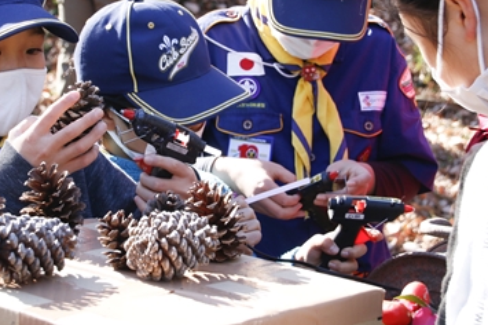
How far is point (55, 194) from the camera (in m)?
1.936
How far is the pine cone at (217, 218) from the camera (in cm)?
185.2
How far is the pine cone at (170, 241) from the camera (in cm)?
167.2
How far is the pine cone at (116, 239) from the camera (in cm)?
177.3
